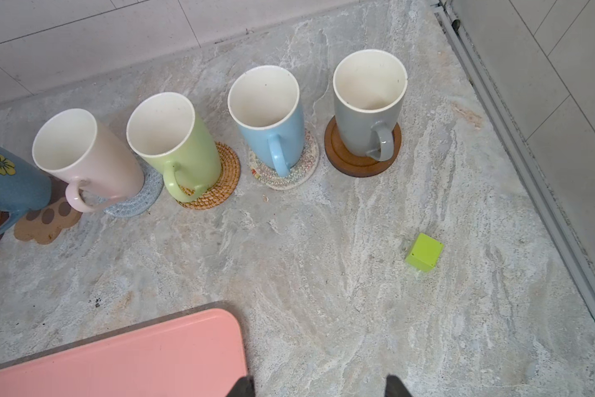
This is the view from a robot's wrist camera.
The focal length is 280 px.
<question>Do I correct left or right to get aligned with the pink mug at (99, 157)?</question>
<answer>left</answer>
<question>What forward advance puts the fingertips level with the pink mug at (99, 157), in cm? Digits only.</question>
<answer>27.3</answer>
